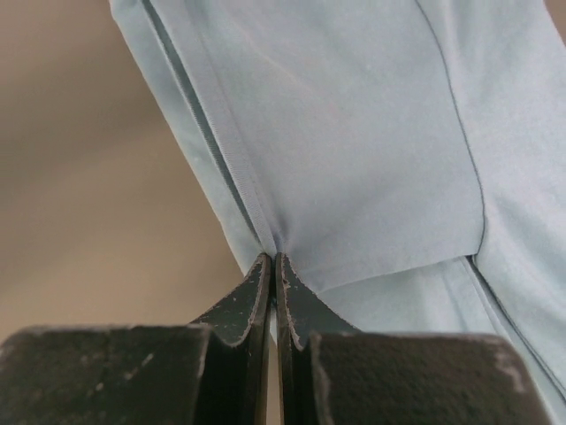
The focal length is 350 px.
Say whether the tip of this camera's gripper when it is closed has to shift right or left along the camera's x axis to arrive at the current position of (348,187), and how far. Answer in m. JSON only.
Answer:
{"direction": "right", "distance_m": 0.040}

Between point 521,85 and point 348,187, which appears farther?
point 521,85

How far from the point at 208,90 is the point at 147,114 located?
43 millimetres

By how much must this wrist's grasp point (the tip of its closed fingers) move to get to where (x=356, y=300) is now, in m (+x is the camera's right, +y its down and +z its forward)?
(0.044, 0.026, 0.041)

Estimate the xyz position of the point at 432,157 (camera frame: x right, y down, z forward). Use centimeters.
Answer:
(8.7, -3.4, 20.0)

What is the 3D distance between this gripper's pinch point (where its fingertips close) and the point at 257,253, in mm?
45

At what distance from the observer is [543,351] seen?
18.8cm

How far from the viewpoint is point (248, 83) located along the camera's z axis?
0.671 feet

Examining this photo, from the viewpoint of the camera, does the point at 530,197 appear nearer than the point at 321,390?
No

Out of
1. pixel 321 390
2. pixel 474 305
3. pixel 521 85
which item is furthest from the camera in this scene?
pixel 521 85

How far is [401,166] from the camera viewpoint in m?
0.198

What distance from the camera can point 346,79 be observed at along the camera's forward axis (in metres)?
0.207

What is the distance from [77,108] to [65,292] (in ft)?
0.369

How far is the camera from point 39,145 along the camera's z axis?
21.0 centimetres

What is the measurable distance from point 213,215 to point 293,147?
0.200 feet

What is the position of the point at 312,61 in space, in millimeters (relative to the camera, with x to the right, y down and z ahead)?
(18, -93, 209)

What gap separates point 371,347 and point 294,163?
168 millimetres

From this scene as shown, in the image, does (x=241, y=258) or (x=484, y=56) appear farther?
(x=484, y=56)

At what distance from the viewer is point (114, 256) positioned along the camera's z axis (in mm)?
200

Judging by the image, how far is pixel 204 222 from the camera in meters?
0.204

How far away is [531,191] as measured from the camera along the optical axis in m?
0.202

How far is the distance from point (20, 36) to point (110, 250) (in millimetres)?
153

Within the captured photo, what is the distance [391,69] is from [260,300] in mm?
175

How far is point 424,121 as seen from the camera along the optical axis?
8.03 inches

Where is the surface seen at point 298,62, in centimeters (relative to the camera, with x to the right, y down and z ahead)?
(0.9, -9.2, 20.9)

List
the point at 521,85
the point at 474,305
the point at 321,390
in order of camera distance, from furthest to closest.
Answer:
the point at 521,85 → the point at 474,305 → the point at 321,390

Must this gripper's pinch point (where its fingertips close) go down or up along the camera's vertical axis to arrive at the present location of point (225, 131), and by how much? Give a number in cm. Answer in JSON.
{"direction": "up", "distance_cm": 6.8}
